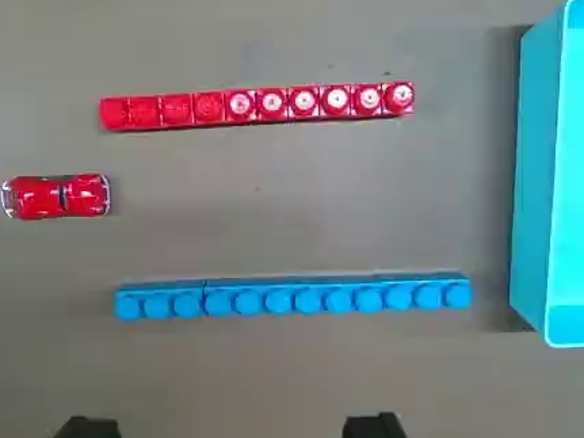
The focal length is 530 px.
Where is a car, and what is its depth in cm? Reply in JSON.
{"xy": [29, 198], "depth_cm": 54.1}
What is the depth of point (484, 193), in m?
0.57
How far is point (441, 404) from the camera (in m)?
0.62
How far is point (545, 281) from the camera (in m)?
0.50
